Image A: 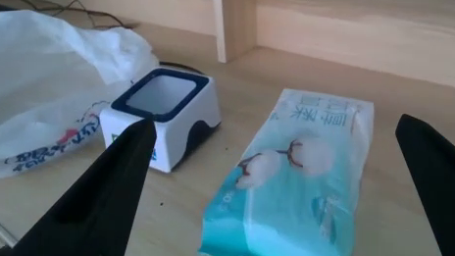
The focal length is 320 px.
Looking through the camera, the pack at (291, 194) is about 9 in away.
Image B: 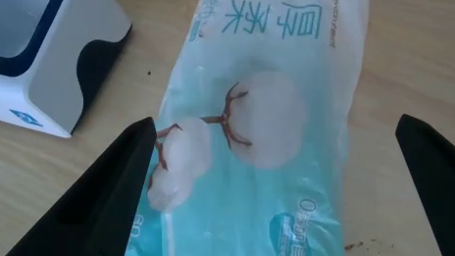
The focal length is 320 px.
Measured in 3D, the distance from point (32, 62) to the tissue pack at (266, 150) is 6 in.
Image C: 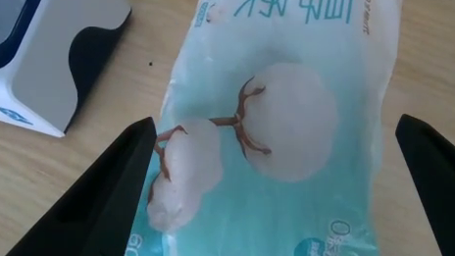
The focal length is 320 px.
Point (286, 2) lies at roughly 6 in from the camera.
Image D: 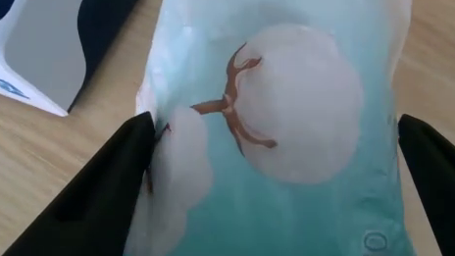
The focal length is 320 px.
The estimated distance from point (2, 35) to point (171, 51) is 3 in.
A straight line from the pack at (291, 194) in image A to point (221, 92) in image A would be 12 in long.
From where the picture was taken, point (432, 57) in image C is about 8 in away.
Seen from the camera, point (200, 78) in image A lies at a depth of 16 in.
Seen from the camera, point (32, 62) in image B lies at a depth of 8 in.
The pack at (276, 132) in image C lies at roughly 5 in from the camera.
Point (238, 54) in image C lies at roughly 6 in from the camera.
